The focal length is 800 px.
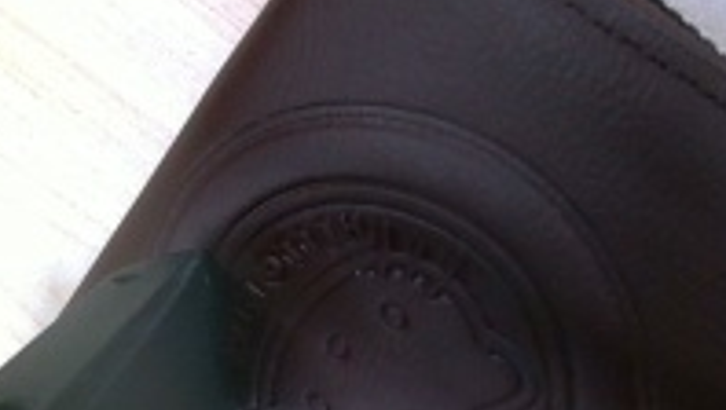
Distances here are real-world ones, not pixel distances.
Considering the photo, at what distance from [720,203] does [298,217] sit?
1.79 inches

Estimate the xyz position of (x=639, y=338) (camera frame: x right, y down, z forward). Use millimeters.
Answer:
(29, 14, 80)

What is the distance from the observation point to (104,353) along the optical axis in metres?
0.073

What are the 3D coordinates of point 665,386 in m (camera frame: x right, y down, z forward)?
(0.032, 0.019, 0.080)

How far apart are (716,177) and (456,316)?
0.031 metres

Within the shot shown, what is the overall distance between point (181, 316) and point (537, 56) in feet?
0.145

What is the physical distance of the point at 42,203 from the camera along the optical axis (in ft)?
0.474

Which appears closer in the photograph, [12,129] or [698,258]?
[698,258]

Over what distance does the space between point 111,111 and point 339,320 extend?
0.209 ft

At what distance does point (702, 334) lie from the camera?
0.256ft

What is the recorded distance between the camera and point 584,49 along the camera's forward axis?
0.077 m

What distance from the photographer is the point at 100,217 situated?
140 millimetres

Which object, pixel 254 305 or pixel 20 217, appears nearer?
pixel 254 305

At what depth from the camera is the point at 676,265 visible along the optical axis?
77 mm

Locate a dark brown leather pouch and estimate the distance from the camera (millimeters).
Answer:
[489, 334], 86 millimeters

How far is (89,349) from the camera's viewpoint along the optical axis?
0.073 metres

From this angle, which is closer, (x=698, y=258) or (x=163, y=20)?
(x=698, y=258)

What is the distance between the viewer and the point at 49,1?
0.137 m
